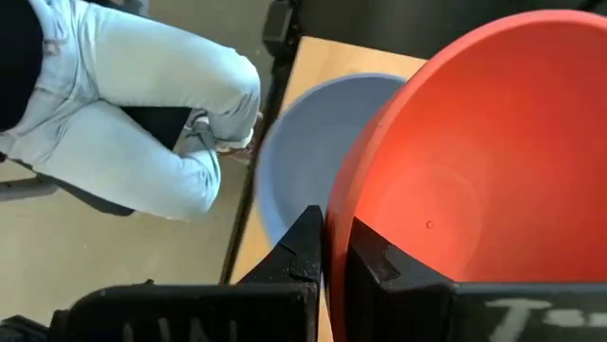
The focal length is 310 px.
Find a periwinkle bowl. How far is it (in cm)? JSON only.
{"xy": [295, 156], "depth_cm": 23.0}
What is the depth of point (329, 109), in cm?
21.9
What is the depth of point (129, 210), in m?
0.708
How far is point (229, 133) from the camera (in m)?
0.788
